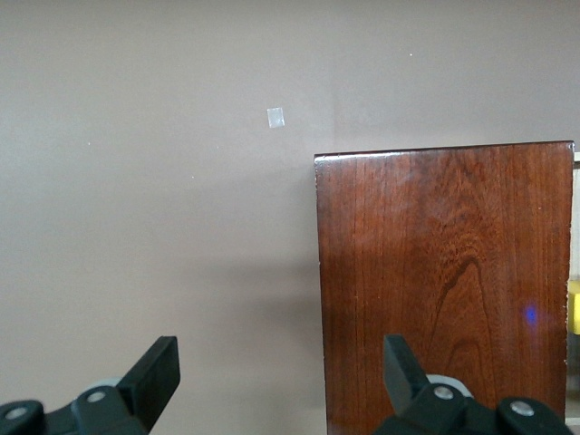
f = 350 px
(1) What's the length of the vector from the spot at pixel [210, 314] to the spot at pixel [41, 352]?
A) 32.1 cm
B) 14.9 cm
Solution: A
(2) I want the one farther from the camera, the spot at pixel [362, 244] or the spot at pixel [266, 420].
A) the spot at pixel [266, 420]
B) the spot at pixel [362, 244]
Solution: A
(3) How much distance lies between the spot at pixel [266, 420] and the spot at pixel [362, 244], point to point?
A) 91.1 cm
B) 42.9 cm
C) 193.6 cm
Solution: B
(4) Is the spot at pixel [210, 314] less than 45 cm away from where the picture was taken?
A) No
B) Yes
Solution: A
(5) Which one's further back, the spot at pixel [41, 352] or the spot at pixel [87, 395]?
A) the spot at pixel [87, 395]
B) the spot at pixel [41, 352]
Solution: B
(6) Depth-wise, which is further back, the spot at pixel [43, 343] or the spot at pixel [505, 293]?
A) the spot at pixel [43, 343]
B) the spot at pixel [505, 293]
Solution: A
